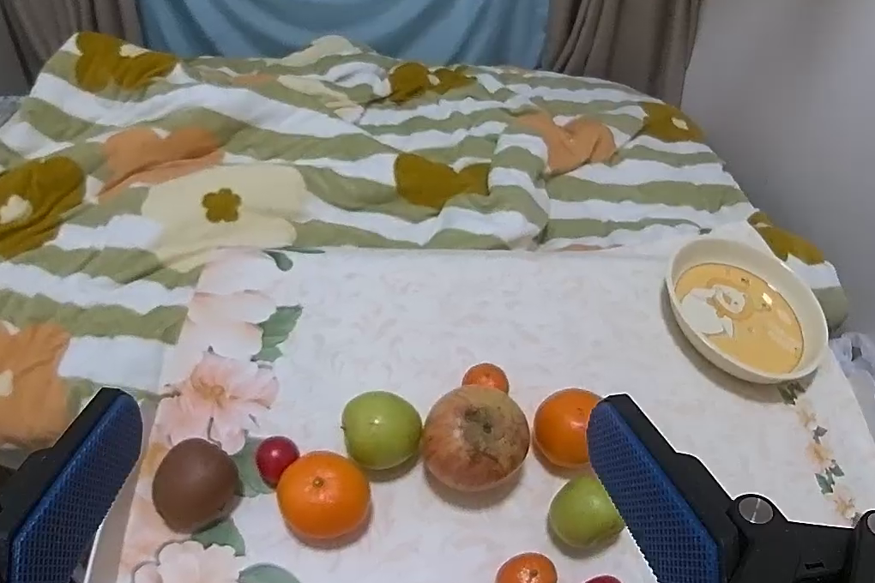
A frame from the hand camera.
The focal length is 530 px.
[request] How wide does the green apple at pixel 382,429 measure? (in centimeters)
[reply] 5.3 cm.
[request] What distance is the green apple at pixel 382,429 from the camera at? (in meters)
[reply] 0.327 m.
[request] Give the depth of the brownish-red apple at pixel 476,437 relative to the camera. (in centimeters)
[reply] 30.5 cm.
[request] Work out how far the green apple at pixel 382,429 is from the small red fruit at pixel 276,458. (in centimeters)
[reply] 7.4 cm.
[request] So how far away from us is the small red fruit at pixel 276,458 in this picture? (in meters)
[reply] 0.330 m.
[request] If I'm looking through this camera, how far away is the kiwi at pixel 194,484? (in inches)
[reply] 11.8 in.
